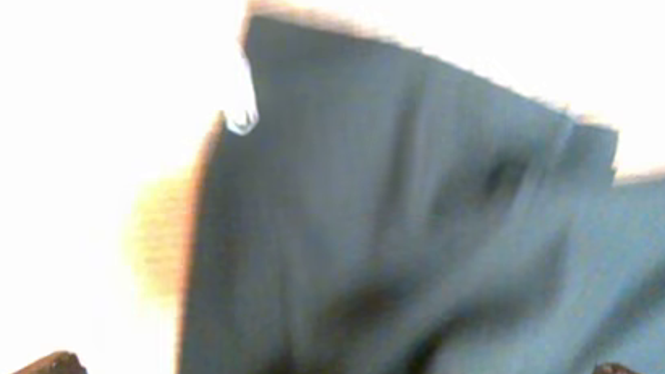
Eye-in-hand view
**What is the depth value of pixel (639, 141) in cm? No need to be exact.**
Pixel (639, 141) is at a depth of 21 cm.

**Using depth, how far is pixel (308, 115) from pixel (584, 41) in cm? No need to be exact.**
As the crow flies, pixel (308, 115) to pixel (584, 41) is 11 cm.

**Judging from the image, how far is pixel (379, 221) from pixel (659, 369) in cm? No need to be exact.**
The estimated distance from pixel (659, 369) to pixel (379, 221) is 13 cm.

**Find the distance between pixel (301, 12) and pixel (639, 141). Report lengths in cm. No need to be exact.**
Pixel (301, 12) and pixel (639, 141) sit about 14 cm from each other.

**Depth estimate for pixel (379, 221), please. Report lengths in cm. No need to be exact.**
From the lens, pixel (379, 221) is about 21 cm away.

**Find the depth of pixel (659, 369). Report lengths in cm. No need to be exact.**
The distance from the camera to pixel (659, 369) is 21 cm.

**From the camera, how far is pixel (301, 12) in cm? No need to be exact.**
Measured from the camera, pixel (301, 12) is 20 cm away.

